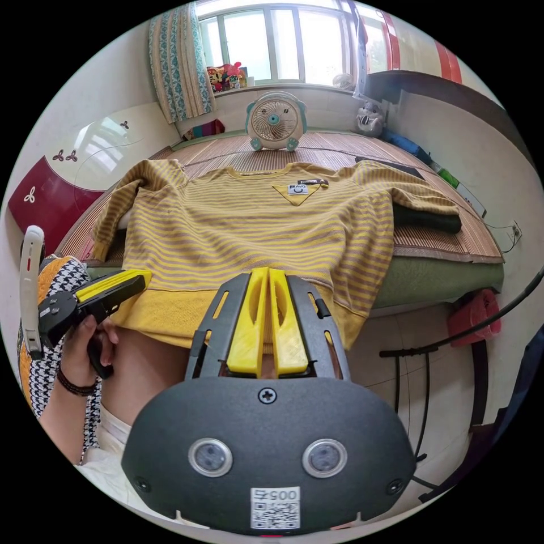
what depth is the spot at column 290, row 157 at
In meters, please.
0.664 meters
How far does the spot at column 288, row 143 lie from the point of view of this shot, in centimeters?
68.2 centimeters
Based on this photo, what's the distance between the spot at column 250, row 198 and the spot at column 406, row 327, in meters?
1.064 meters
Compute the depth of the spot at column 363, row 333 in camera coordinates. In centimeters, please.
74.9 centimeters
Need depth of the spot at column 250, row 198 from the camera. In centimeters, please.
45.1 centimeters
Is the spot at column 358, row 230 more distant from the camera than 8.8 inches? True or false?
true
